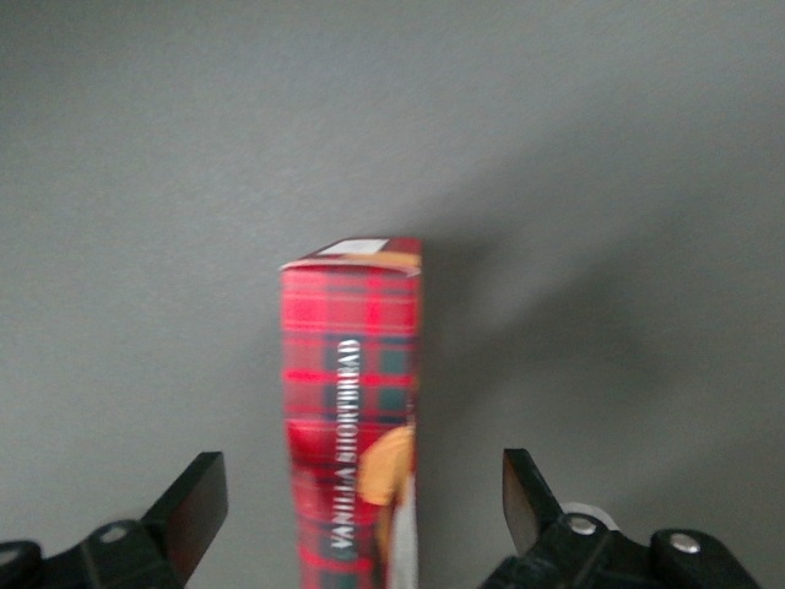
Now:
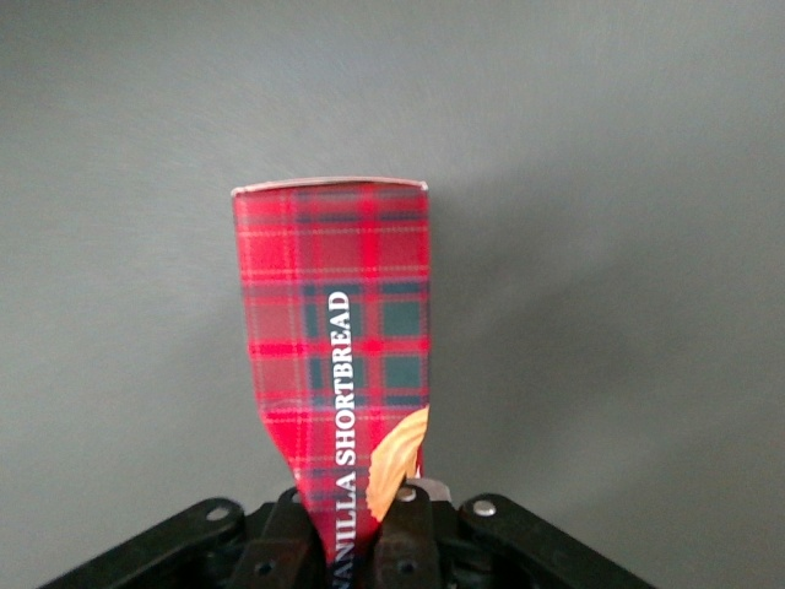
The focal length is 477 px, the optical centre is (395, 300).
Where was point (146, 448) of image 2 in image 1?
[132, 496]
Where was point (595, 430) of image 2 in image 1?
[618, 446]
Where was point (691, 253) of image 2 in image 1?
[713, 237]
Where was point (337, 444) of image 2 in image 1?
moved
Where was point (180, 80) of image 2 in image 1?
[125, 102]
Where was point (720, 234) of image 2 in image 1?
[746, 213]
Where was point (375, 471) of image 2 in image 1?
moved
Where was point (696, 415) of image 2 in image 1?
[736, 422]
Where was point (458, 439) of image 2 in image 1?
[463, 466]
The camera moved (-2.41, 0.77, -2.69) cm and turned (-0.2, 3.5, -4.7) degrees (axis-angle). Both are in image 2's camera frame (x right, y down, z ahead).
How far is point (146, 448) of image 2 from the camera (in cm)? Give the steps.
Same point in image 1: (132, 496)
Lens distortion: small
Corrected for the turn = (132, 496) rotated by (0.2, -3.5, 4.7) degrees = (77, 477)
Disparity in x = 77 - 146 = -69 px
Pixels from centre = 77 - 395 = -318 px
Depth = (focal length * move right - pixels from centre * move ahead) / disparity = (477 * (-2.41) - (-318) * (-2.69)) / (-69) = (-1149.57 - 855.42) / (-69) = -2004.99 / (-69) = 29.1 cm
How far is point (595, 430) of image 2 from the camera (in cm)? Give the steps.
Same point in image 1: (618, 446)
Lens distortion: small
Corrected for the turn = (618, 446) rotated by (0.2, -3.5, 4.7) degrees = (571, 457)
Disparity in y = 457 - 430 = 27 px
Pixels from centre = 457 - 300 = 157 px
Depth = (focal length * move down - pixels from centre * move ahead) / disparity = (477 * 0.77 - 157 * (-2.69)) / 27 = (367.29 - (-422.33)) / 27 = 789.62 / 27 = 29.2 cm
